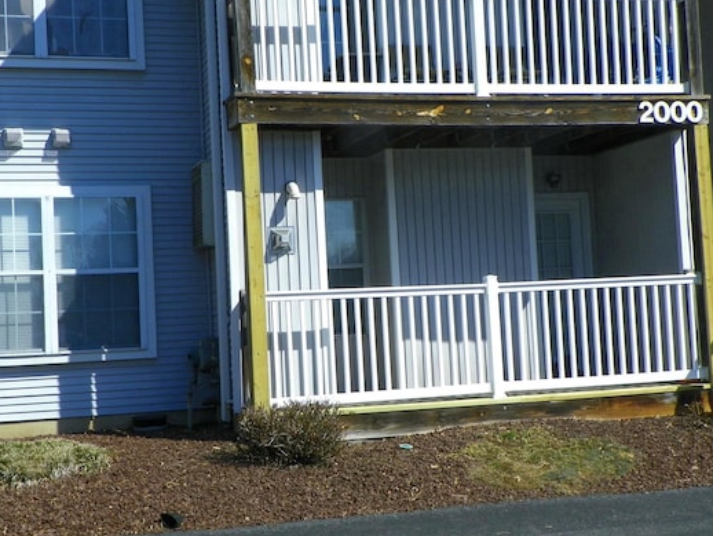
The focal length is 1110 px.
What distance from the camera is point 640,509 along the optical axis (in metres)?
8.50

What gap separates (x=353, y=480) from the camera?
29.8 feet

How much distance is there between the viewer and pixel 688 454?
33.0ft

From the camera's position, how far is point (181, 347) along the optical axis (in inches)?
470

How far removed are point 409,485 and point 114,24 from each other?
6.17 m

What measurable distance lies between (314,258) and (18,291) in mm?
3097

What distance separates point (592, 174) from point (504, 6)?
360 centimetres

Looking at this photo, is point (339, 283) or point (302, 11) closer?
point (302, 11)

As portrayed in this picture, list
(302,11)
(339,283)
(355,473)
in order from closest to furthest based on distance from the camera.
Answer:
1. (355,473)
2. (302,11)
3. (339,283)

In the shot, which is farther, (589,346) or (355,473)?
(589,346)

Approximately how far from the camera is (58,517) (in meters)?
8.11

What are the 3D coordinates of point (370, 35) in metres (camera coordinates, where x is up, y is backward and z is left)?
(2.29, -10.89, -0.14)

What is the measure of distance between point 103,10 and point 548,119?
4.92 metres

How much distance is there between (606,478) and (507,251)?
4056 mm

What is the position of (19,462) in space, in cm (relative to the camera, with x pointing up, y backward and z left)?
(-161, -908, 279)

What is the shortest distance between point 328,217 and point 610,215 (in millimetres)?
3569

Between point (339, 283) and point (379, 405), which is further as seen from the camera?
point (339, 283)

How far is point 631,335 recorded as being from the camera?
11.4 meters

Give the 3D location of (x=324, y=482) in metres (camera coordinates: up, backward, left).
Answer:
(-1.76, -9.05, 0.26)

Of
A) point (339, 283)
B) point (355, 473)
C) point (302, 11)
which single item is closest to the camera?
point (355, 473)

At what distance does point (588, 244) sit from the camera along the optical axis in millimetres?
14086

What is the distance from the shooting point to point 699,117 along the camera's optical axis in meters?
11.8

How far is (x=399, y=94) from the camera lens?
11050 mm
